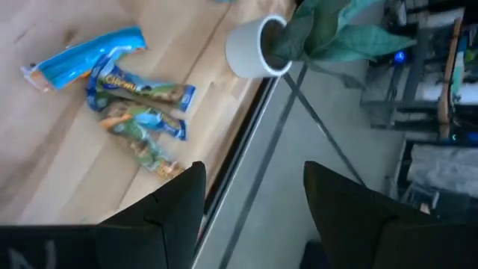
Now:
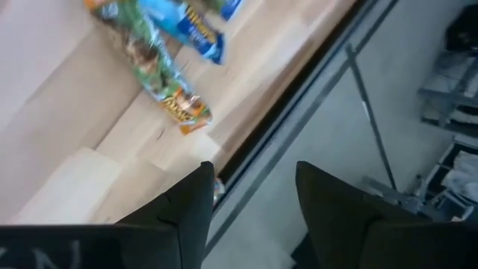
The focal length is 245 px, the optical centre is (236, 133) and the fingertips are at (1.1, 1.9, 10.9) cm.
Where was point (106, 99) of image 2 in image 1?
[119, 178]
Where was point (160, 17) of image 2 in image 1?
[145, 122]
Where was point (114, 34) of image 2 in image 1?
[122, 139]
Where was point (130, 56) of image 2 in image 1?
[132, 149]
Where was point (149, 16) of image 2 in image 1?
[139, 124]
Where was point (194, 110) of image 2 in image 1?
[175, 171]
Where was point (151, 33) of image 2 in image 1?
[142, 133]
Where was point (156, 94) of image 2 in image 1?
[149, 167]
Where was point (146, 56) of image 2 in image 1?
[141, 147]
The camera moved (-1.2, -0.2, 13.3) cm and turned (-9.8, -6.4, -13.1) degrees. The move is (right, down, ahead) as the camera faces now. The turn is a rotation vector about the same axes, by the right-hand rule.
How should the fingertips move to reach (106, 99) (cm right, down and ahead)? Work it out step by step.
Same point in image 1: (119, 178)
Lens distortion: small
Corrected for the turn = (119, 178) rotated by (9.8, 6.4, 13.1) degrees = (150, 112)
Shift in x = 150 − 106 = 44 px
Pixels from centre = 150 − 236 = -86 px
Depth = (focal length × move right − pixels from centre × move ahead) / shift = (245 × (-1.2) − (-86) × 13.3) / 44 = (-294 − (-1143.8)) / 44 = 849.8 / 44 = 19.3 cm
Right of the camera = (x − centre x) × depth / focal length = (106 − 236) × 19.3 / 245 = -10.2 cm
Down from the camera = (y − centre y) × depth / focal length = (99 − 133) × 19.3 / 245 = -2.7 cm
Offset = (right, down, depth) − fingertips = (-10.2, -2.7, 19.3) − (1.1, 1.9, 10.9) = (-11.3, -4.6, 8.4) cm
If I closed now, would that point be between the fingertips? no
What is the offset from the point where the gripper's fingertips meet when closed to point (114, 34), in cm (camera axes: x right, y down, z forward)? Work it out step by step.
Same point in image 1: (122, 139)
Lens distortion: small
Corrected for the turn = (122, 139) rotated by (9.8, 6.4, 13.1) degrees = (158, 75)
Shift in x = 158 − 114 = 44 px
Pixels from centre = 158 − 236 = -78 px
Depth = (focal length × move right − pixels from centre × move ahead) / shift = (245 × (-1.2) − (-78) × 13.3) / 44 = (-294 − (-1037.4)) / 44 = 743.4 / 44 = 16.9 cm
Right of the camera ≈ -8.5 cm
Down from the camera ≈ -7.0 cm
Offset = (right, down, depth) − fingertips = (-8.5, -7.0, 16.9) − (1.1, 1.9, 10.9) = (-9.6, -8.9, 6.0) cm
If I closed now, would that point be between the fingertips? no
